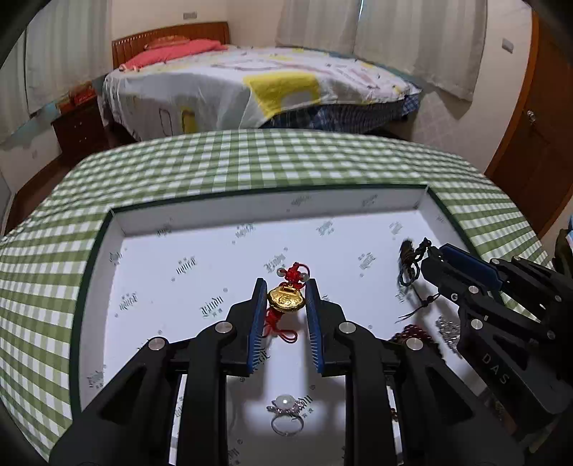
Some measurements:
From the camera's point of view, which is nearer: the gold lock charm at [287, 299] or the bed at [251, 82]? the gold lock charm
From the camera's point of view, which is nearer: the spot at pixel [331, 374] or the spot at pixel [399, 107]? the spot at pixel [331, 374]
From the camera's point of view, which is nearer: the spot at pixel [404, 101] or the spot at pixel [247, 398]? the spot at pixel [247, 398]
From the camera's point of view, which is nearer: the spot at pixel [338, 234] or the spot at pixel [217, 350]? the spot at pixel [217, 350]
Estimate how far from the lens the spot at pixel [402, 220] is. 21.5 cm
